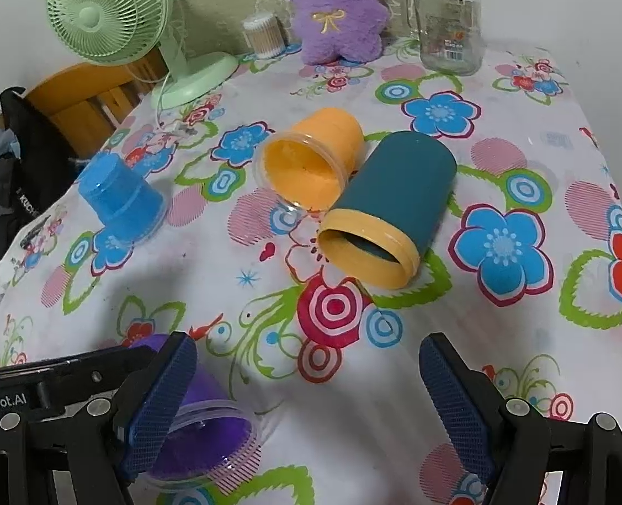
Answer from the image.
Q1. Please compute the straight-line distance between the point at (552, 190) and the point at (497, 190). (Unit: centimetres)
A1. 5.3

Q2. Please give distance of the point at (375, 345) from the point at (118, 112). (Unit: centimetres)
A2. 84.7

Q3. Depth of the point at (28, 212) from the viewer? (Unit: centimetres)
A3. 75.0

